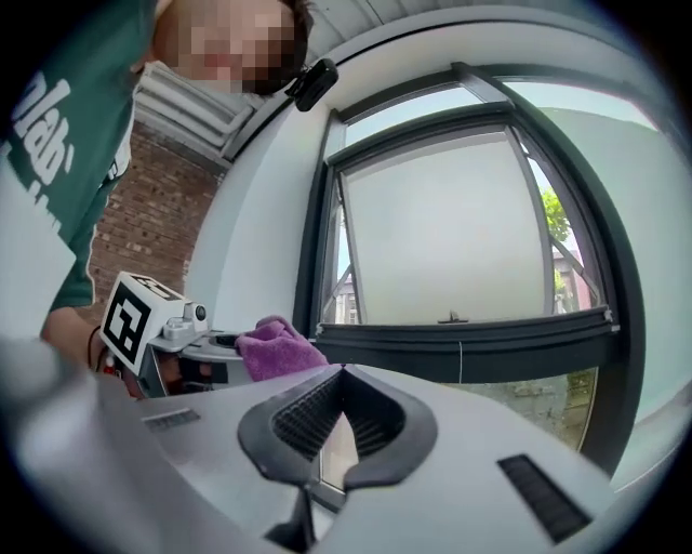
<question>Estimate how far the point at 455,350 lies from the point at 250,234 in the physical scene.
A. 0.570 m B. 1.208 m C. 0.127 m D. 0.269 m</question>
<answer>A</answer>
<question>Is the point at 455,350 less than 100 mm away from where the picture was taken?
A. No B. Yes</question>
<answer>A</answer>
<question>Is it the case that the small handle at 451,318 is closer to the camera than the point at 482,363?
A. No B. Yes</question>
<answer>A</answer>
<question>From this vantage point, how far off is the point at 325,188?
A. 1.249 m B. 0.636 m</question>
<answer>B</answer>
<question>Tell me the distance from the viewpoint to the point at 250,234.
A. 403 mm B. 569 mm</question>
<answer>A</answer>
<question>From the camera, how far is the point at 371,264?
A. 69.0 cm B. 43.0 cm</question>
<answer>A</answer>
